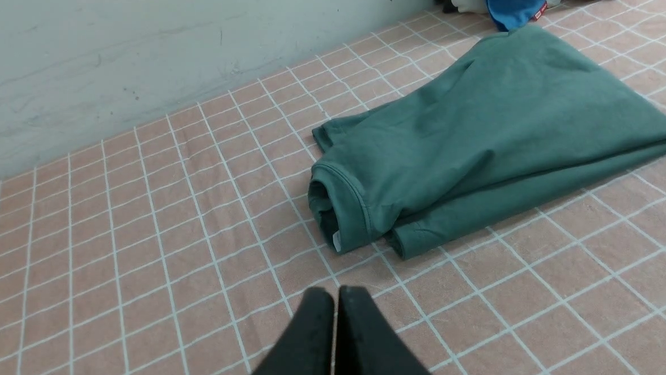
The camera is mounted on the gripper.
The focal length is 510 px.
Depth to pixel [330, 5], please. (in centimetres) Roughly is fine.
approx. 76 cm

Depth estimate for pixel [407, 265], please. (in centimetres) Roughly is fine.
approx. 45 cm

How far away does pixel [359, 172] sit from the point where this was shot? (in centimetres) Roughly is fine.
approx. 49 cm

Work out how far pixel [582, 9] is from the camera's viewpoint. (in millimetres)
approx. 696 mm

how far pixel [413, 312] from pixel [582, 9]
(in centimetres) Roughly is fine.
approx. 52 cm

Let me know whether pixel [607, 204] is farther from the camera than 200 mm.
yes

